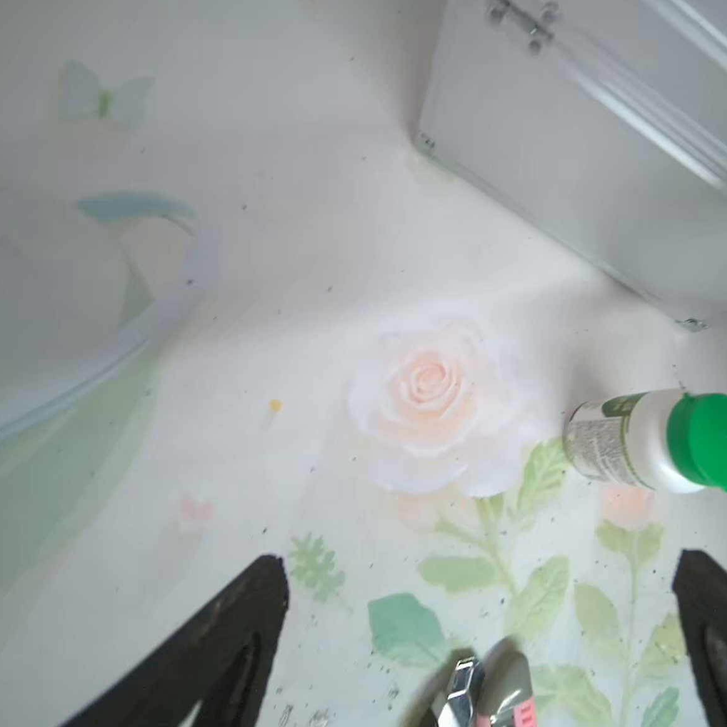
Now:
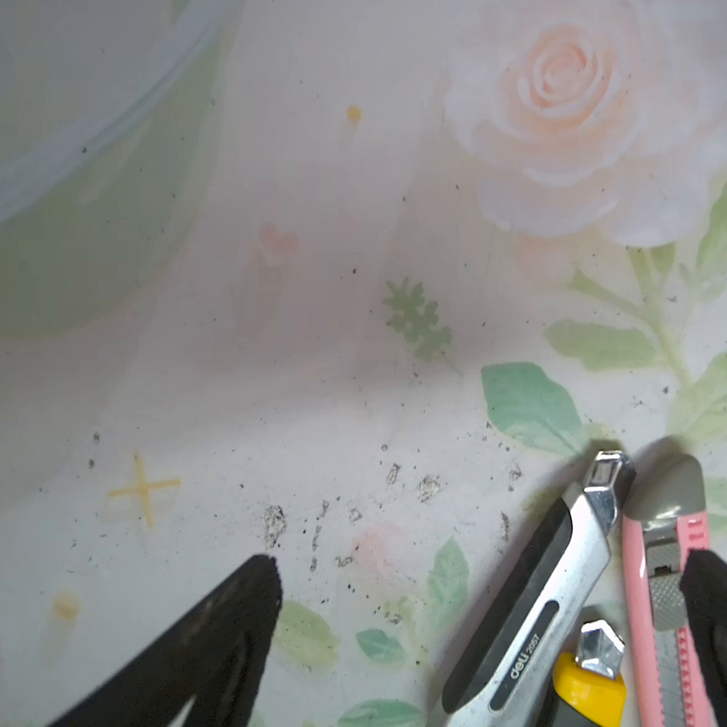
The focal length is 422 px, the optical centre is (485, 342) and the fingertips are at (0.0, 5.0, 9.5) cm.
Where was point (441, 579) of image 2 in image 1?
out of view
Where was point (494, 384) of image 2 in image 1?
[378, 615]
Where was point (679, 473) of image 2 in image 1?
[514, 668]
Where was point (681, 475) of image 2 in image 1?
[515, 670]
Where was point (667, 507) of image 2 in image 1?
[507, 698]
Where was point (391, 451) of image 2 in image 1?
[285, 693]
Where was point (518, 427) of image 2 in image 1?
[396, 650]
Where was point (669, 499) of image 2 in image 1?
[508, 692]
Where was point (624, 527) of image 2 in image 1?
[477, 724]
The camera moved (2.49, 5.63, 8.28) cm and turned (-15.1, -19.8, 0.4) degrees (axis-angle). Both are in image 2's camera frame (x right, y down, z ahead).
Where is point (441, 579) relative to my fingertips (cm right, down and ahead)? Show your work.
Same point in image 1: out of view, so can't triangulate
Depth by eye ~ 18.2 cm
Right of the camera ~ -1.9 cm
Down from the camera ~ 9.6 cm
Offset = (right, down, depth) - fingertips = (-1.9, 9.6, 18.2) - (0.0, 5.0, 9.5) = (-1.9, 4.6, 8.7) cm
Between the fingers? no
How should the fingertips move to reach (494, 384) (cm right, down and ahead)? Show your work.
Same point in image 1: (378, 615)
Lens distortion: small, but non-square pixels can throw off triangulation
Depth by eye ~ 17.8 cm
Right of the camera = (x - centre x) * depth / focal length = (494 - 485) * 17.8 / 422 = 0.4 cm
Down from the camera = (y - centre y) * depth / focal length = (384 - 342) * 17.8 / 422 = 1.8 cm
Offset = (right, down, depth) - fingertips = (0.4, 1.8, 17.8) - (0.0, 5.0, 9.5) = (0.4, -3.2, 8.3) cm
Between the fingers? no
